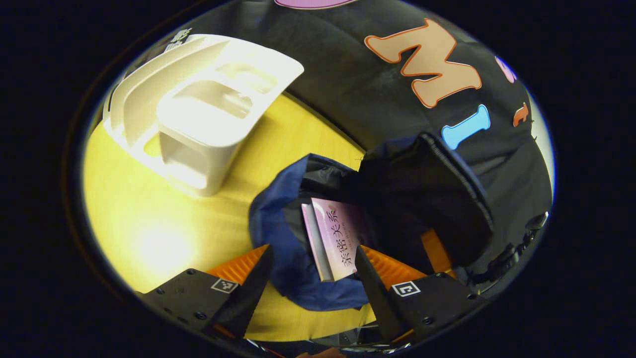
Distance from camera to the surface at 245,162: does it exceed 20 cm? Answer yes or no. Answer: yes
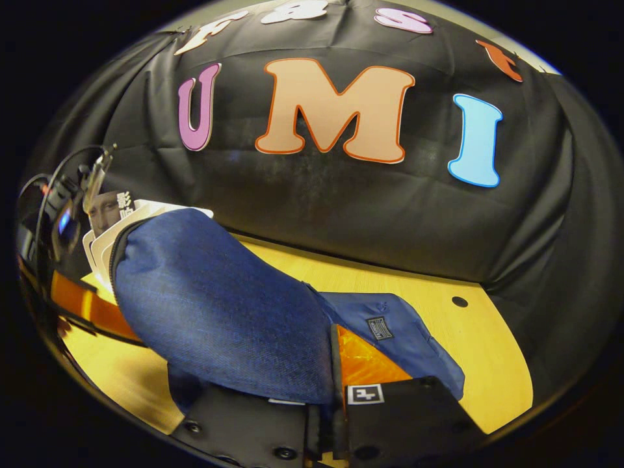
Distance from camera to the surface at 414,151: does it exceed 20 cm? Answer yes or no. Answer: yes
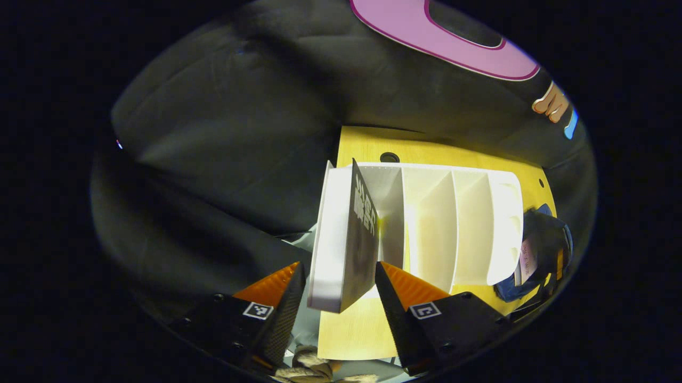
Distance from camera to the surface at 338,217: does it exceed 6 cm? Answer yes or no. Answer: yes
